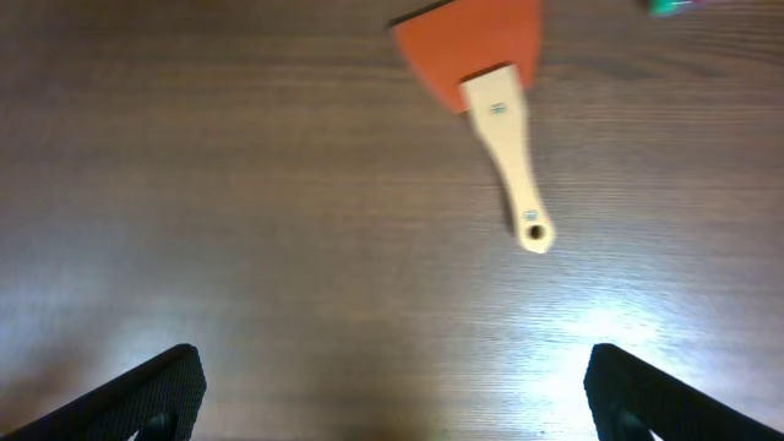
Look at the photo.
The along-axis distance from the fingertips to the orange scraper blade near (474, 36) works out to 219 millimetres.
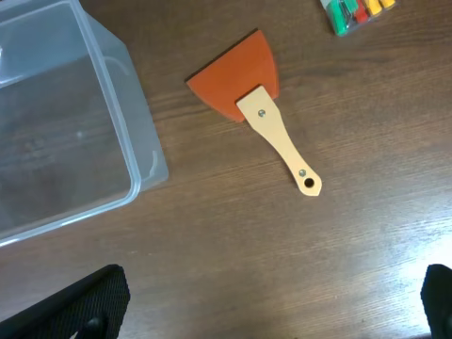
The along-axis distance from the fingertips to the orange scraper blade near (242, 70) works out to 270 millimetres.
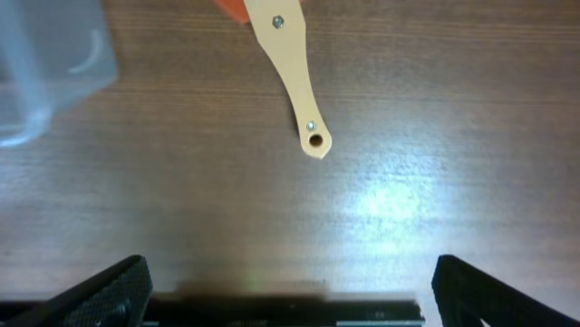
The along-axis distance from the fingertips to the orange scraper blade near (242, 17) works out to 150 millimetres.
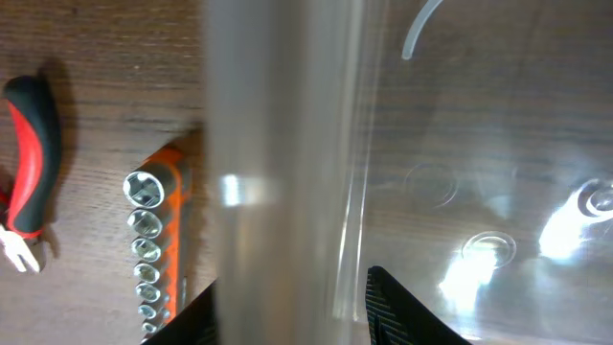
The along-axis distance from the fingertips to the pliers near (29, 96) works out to 50 millimetres.
